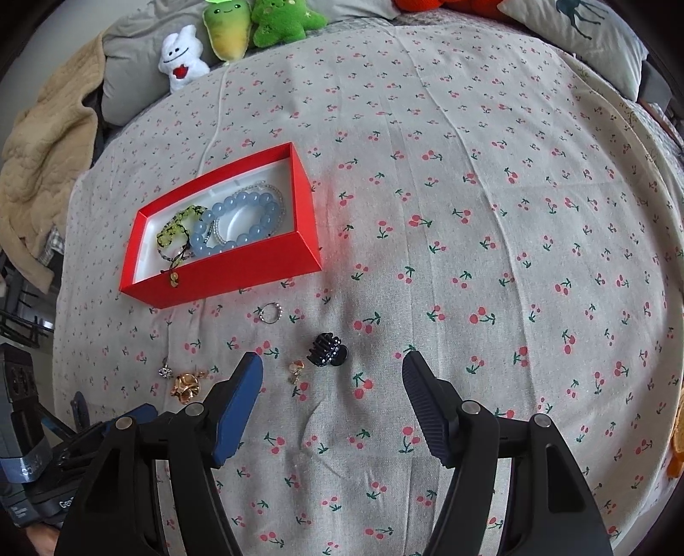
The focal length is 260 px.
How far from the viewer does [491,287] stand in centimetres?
16.1

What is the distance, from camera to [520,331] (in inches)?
5.72

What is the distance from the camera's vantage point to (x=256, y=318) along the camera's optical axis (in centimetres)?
20.0

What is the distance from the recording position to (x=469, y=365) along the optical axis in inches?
5.84

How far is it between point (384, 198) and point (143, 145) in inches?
18.61

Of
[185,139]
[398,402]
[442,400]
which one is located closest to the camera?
[442,400]

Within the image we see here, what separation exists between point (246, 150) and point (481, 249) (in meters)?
0.265

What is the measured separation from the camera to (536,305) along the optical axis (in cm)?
14.7

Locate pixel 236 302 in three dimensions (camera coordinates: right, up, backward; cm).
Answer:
(-8.3, -1.1, -21.0)

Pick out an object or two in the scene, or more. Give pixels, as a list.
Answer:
- beige quilted blanket (47, 149)

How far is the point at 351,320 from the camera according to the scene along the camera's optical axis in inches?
7.07

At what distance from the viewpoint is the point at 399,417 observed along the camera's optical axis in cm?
14.5

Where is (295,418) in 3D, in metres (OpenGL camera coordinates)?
(-0.027, -0.089, -0.163)

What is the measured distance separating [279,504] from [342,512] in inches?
1.75

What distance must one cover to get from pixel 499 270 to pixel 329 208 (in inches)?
5.77

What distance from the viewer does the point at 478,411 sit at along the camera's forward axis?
7.2cm

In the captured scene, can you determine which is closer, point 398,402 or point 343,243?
point 398,402

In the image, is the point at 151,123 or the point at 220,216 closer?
the point at 220,216
